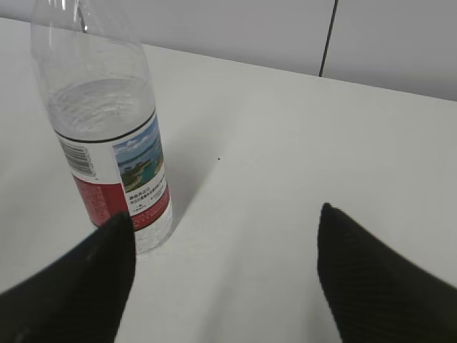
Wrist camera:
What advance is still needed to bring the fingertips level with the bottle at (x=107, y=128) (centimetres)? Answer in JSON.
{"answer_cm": 10.1}
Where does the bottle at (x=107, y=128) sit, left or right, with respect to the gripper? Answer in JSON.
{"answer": "left"}
